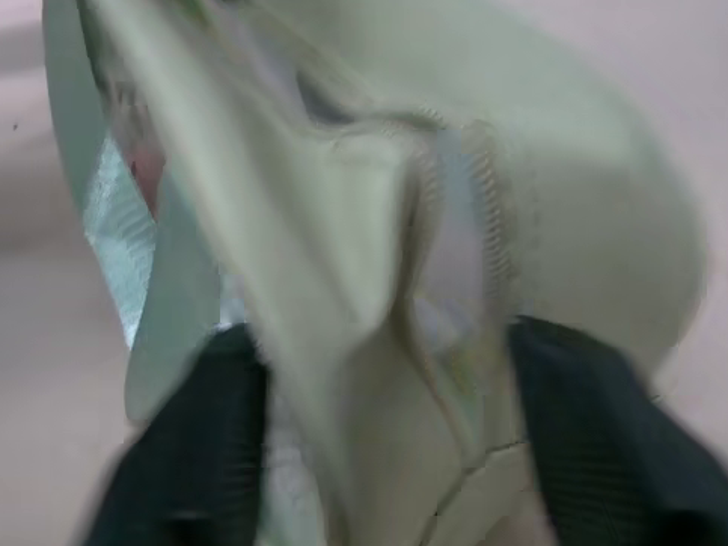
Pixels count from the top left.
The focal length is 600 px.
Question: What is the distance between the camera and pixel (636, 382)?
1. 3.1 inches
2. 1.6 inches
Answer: 1

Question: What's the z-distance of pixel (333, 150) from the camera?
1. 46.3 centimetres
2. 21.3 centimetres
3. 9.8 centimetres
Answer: 3

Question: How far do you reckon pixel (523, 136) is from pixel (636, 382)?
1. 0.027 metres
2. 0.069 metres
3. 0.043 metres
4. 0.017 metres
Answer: 3

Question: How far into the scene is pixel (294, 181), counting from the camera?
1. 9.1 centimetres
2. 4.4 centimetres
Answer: 1

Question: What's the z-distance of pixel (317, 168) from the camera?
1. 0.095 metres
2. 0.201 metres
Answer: 1

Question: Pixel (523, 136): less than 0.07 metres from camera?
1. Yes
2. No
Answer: 2

